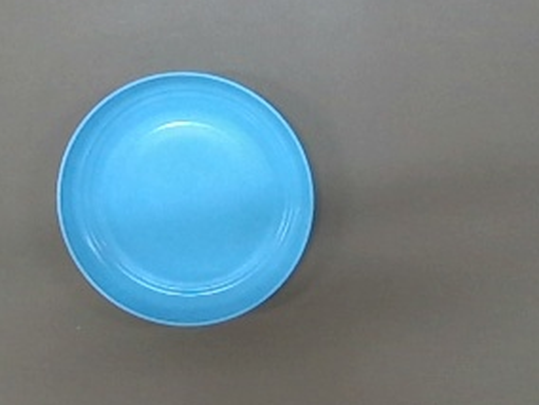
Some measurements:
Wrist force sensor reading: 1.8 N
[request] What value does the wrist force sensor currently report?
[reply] 1.8 N
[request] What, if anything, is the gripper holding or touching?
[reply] No gripper is visible in the photo, and nothing is seen being held or touched.
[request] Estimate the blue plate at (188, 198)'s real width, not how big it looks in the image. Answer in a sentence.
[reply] The real width of the blue plate at (188, 198) is roughly 197 millimeters.
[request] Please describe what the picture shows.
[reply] The picture shows a round blue plate, seen from above, resting on a plain greyish-brown surface.
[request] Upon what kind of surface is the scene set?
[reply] A plain, greyish-brown flat surface
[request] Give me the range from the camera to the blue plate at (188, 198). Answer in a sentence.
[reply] Measured from the camera, the blue plate at (188, 198) is 582 millimeters away.
